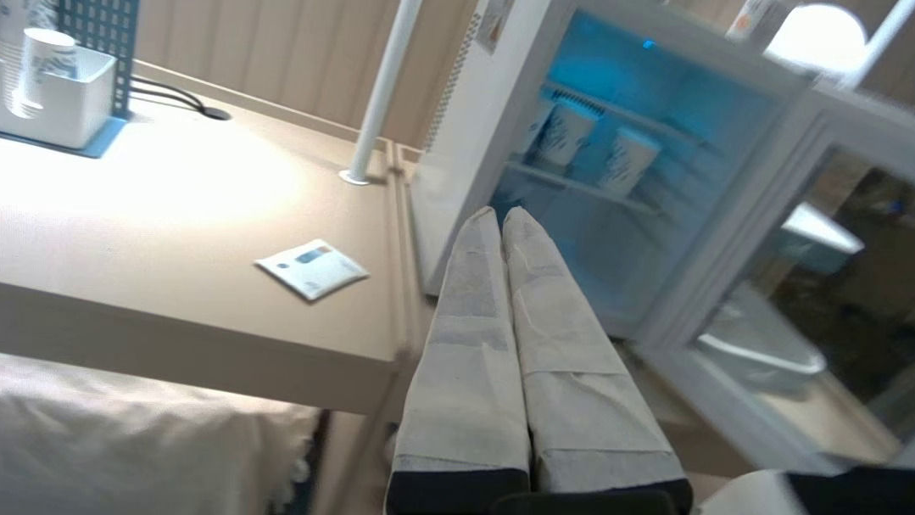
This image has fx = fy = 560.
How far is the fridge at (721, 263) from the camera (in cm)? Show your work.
Actual size ≈ 44.3 cm
Edge pixels: (669, 385), (804, 73)
Apparent size = √((804 - 669)² + (385 - 73)²) = 340 px
Depth = focal length × actual size / apparent size = 560 × 44.3 / 340 = 73.0 cm
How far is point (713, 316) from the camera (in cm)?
78.7
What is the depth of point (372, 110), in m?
0.98
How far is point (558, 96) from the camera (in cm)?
86.9
